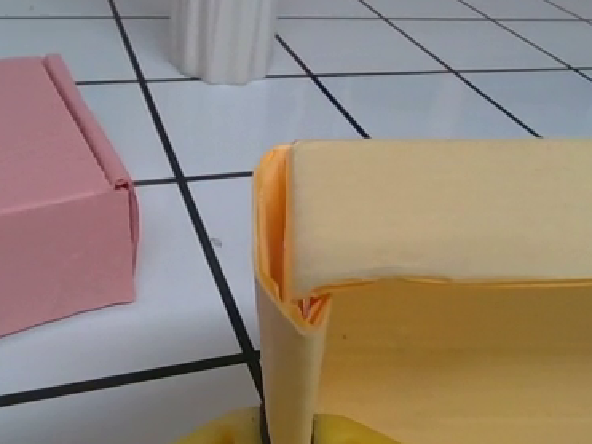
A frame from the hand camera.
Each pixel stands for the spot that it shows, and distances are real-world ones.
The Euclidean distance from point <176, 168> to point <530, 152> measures 8.0 inches.
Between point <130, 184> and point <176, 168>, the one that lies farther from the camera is point <176, 168>.
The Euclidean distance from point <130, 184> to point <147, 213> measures 2.4 inches.
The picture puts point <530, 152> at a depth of 3.5 inches.
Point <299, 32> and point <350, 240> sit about 15.1 inches from each other.
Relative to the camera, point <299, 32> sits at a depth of 17.0 inches.
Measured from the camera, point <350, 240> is 2.8 inches away.
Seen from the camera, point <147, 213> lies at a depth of 9.6 inches.
